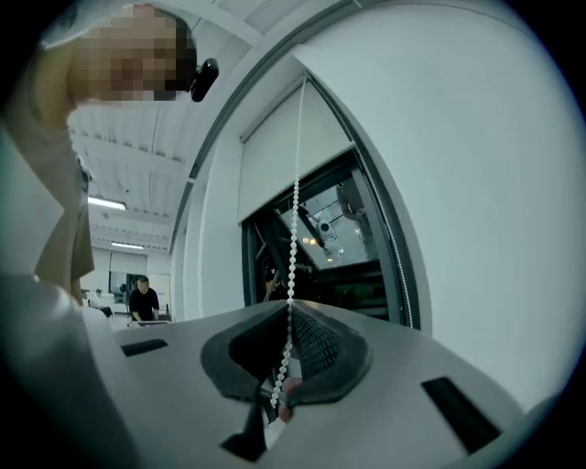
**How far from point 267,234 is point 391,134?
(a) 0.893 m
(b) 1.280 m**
(a) 0.893 m

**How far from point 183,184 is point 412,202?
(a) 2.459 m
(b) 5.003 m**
(a) 2.459 m

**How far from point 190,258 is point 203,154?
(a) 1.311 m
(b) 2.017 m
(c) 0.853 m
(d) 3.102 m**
(a) 1.311 m

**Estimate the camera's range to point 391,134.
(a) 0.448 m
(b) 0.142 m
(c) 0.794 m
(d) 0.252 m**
(b) 0.142 m

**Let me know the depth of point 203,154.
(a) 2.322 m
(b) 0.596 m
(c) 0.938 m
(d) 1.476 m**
(d) 1.476 m

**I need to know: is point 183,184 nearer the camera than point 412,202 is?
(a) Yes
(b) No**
(b) No

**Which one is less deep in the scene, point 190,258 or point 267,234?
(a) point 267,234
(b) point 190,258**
(a) point 267,234

